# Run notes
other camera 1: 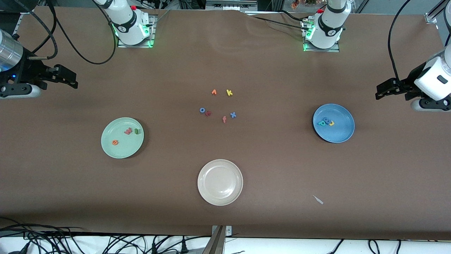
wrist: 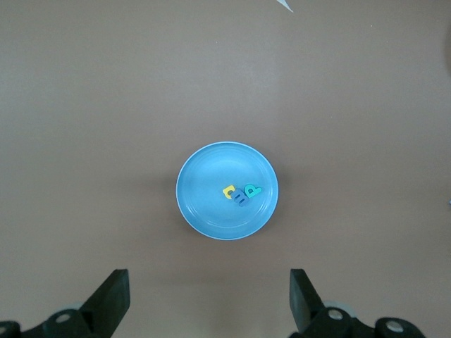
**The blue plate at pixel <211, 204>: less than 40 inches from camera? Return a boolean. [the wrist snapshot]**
true

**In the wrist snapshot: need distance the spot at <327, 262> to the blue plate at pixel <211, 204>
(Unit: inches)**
11.0 inches

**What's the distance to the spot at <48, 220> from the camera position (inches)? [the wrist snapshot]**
22.2 inches

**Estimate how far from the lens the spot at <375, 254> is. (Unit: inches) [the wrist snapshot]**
22.9 inches

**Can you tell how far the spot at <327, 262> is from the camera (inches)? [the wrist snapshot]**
23.0 inches

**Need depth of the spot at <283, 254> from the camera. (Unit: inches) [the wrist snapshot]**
22.8 inches

